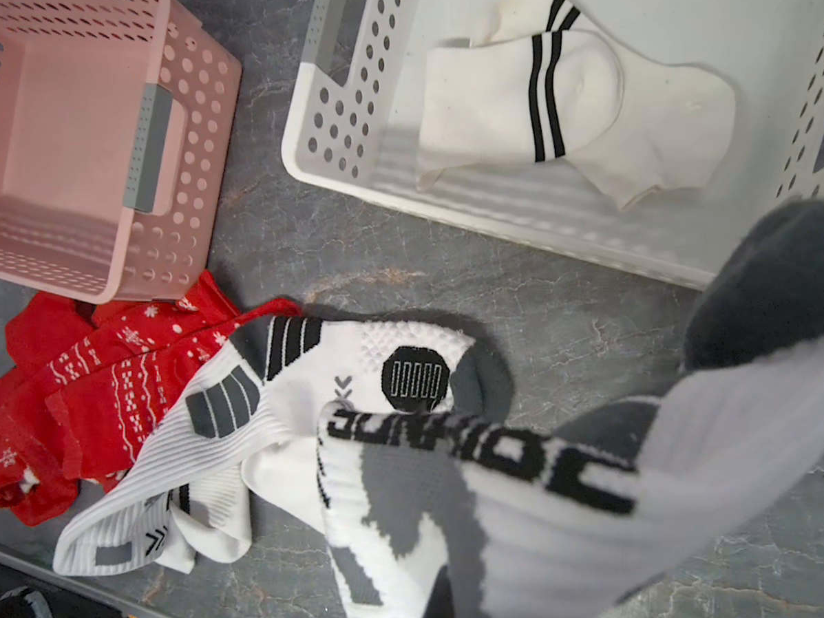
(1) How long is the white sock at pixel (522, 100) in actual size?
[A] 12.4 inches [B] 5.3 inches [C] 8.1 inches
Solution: B
